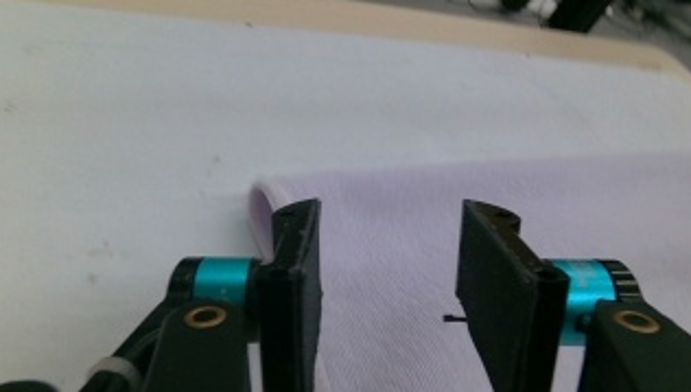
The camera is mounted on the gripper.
Input: Looking at this photo, is the spot at (x=226, y=279) or the spot at (x=77, y=143) farther from where the picture was taken? Reply in plain English.
Output: Of the pair the spot at (x=226, y=279) and the spot at (x=77, y=143), the one farther out is the spot at (x=77, y=143).
Input: So how far is the spot at (x=473, y=86) from the spot at (x=77, y=143) in inches? Reply in plain English.
Output: Taking depth into account, the spot at (x=473, y=86) and the spot at (x=77, y=143) are 8.2 in apart.
Input: Based on this photo, what's the distance between the spot at (x=464, y=99) and the spot at (x=532, y=121) in inches? Reply in plain English.
Output: The 3D distance between the spot at (x=464, y=99) and the spot at (x=532, y=121) comes to 1.8 in.
Input: How far does the spot at (x=637, y=200) lie from the point of view of this shot in inches? Reply in plain English.
Output: The spot at (x=637, y=200) appears at a camera distance of 10.4 in.
Input: Is the spot at (x=532, y=121) in front of the spot at (x=40, y=99), as seen from the camera? Answer yes or no.
Output: no
